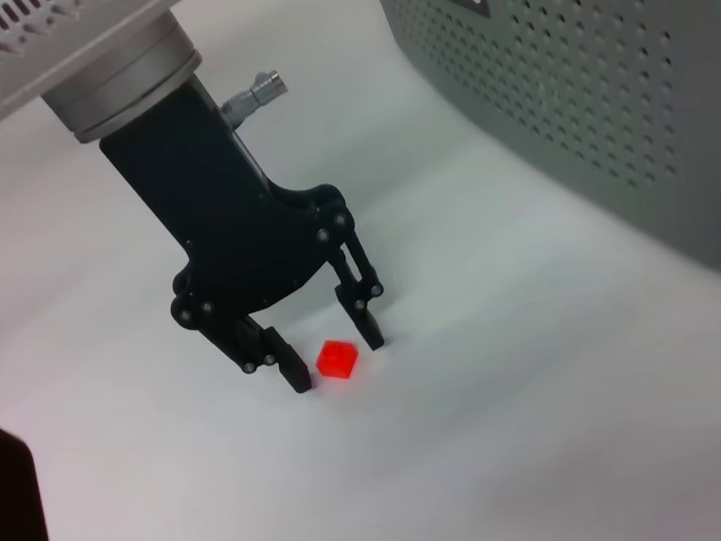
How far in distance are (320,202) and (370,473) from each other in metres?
0.12

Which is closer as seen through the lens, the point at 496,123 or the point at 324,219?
the point at 324,219

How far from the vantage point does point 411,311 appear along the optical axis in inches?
13.86

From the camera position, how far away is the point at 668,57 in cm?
23.3

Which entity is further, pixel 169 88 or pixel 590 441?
pixel 590 441

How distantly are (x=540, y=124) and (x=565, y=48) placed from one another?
0.200ft

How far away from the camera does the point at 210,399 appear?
0.37 m

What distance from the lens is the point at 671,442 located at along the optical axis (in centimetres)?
26.6

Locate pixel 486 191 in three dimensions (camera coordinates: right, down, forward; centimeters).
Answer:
(7.0, -4.4, 38.4)

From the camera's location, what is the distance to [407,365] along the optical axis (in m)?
0.33

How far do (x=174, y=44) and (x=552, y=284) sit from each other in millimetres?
201

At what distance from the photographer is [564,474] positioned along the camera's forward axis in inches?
10.78

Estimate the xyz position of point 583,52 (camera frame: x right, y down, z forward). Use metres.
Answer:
(0.087, -0.085, 0.271)

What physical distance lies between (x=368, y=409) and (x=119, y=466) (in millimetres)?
139

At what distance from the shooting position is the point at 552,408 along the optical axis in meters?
0.29

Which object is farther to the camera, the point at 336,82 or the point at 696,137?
the point at 336,82

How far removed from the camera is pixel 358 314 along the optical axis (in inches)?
12.79

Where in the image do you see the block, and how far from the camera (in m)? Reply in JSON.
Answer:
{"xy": [336, 359], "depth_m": 0.339}
